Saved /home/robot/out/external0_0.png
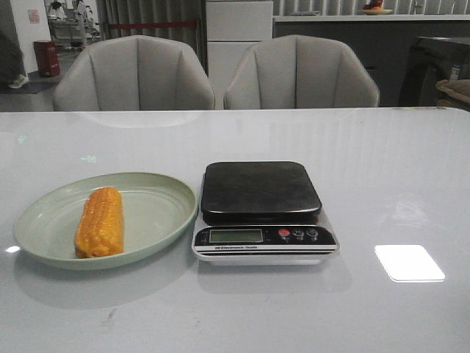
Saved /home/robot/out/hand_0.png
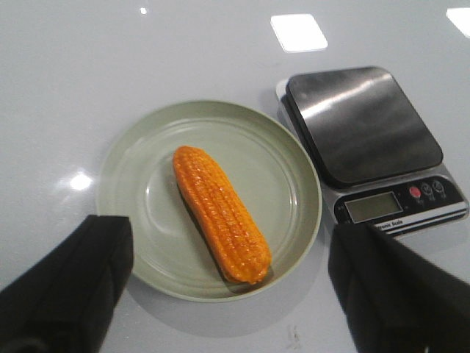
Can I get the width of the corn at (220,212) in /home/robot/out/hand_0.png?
1.6 in
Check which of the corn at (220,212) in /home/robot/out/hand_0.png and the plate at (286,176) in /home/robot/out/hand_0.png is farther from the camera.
The plate
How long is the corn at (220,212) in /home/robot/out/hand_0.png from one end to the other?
5.3 in
